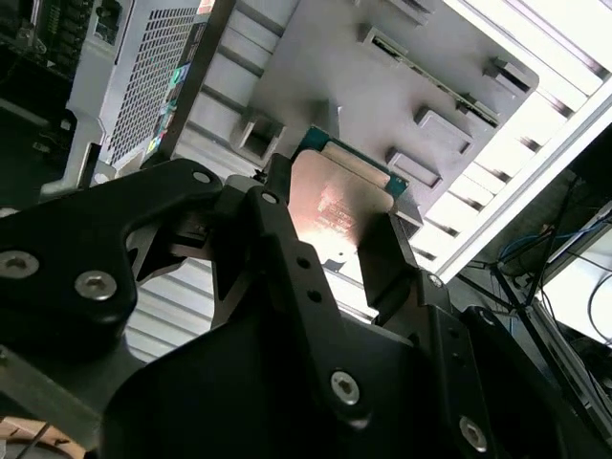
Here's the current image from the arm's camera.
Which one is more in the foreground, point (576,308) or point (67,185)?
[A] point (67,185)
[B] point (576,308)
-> A
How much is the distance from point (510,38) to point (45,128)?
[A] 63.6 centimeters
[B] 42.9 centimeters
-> B
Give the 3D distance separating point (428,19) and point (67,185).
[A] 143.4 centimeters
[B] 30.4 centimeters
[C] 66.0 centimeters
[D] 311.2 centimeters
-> B
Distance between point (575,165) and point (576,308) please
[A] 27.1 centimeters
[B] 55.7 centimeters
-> B
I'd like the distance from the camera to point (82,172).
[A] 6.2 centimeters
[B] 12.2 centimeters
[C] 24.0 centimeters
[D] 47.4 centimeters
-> C
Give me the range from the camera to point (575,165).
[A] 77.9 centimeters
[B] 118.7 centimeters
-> B
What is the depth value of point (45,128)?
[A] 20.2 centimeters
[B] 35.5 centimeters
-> B
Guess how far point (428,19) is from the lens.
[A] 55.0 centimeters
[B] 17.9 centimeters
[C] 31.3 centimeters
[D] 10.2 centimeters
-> C
